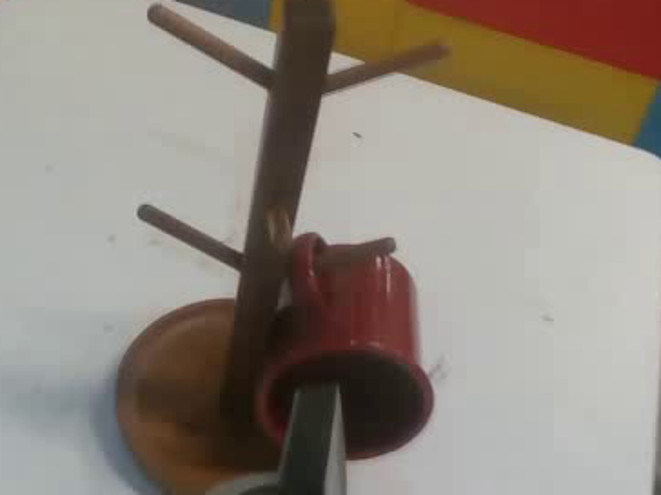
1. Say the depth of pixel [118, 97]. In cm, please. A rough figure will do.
Roughly 88 centimetres
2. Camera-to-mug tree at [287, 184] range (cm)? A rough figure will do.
Roughly 54 centimetres
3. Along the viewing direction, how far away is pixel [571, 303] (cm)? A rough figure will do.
Roughly 81 centimetres
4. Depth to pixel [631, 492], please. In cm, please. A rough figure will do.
Roughly 71 centimetres
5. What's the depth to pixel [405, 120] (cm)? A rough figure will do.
Roughly 92 centimetres
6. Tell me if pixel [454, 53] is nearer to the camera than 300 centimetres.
Yes
